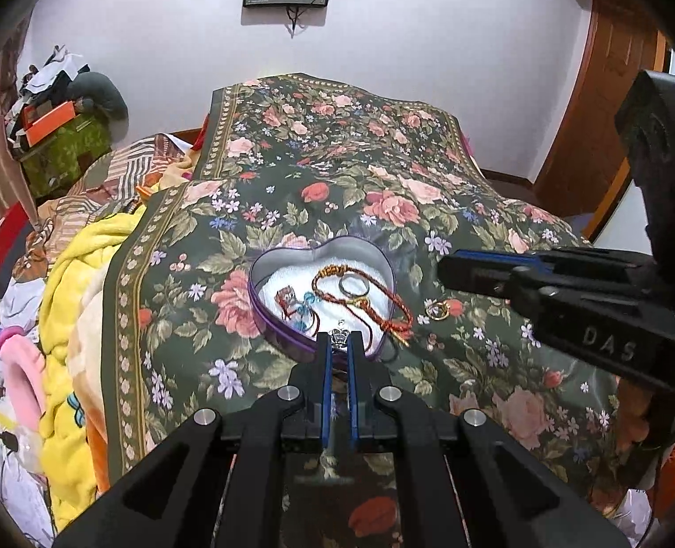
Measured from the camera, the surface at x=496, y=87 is 124.9 cm away.
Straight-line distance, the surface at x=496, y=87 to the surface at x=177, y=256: 198.5 cm.
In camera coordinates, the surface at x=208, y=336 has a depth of 16.9 cm.
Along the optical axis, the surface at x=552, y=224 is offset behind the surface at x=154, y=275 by 10.2 cm.
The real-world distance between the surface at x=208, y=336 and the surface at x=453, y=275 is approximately 15.9 cm.
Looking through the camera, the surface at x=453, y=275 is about 13.1 cm away.
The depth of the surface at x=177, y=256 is 20.4 cm.
